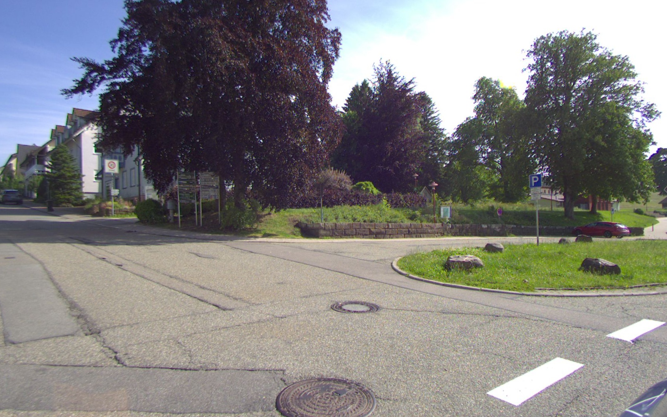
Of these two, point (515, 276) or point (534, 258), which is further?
point (534, 258)

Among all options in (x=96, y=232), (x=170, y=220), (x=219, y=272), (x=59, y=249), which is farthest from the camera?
(x=170, y=220)

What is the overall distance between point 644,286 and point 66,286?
11.8 meters

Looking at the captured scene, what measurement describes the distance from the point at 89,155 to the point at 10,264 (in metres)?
40.4

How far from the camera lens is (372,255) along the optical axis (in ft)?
42.0

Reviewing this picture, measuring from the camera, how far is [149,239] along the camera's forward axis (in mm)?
14949

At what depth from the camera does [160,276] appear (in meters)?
8.28

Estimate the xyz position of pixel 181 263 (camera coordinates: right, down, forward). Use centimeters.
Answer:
(-393, 136, 1006)

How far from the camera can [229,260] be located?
424 inches

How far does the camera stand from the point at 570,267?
10.2 m

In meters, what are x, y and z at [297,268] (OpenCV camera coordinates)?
(-0.90, 1.45, 9.78)

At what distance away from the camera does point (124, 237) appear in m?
15.6

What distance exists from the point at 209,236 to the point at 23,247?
6.86 meters

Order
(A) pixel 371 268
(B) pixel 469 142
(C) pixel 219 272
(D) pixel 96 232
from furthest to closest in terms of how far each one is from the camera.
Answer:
(B) pixel 469 142 > (D) pixel 96 232 > (A) pixel 371 268 > (C) pixel 219 272

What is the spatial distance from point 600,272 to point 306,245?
32.0ft

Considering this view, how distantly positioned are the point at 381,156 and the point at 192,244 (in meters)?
54.0

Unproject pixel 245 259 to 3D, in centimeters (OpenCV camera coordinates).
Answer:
(-250, 139, 1107)

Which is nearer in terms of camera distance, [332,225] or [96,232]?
[96,232]

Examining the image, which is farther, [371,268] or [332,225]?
[332,225]

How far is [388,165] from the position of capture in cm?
6108

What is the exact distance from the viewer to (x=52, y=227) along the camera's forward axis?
718 inches

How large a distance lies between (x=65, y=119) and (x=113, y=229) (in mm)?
37280

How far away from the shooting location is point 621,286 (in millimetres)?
8693
